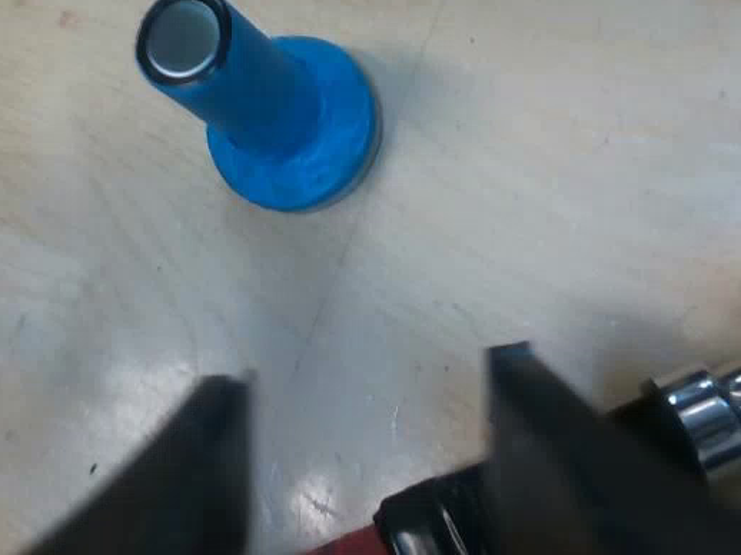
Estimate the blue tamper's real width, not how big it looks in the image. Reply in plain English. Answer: My estimate is 4.2 centimeters.
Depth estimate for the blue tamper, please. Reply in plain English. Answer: It's roughly 20.9 centimeters from the lens.
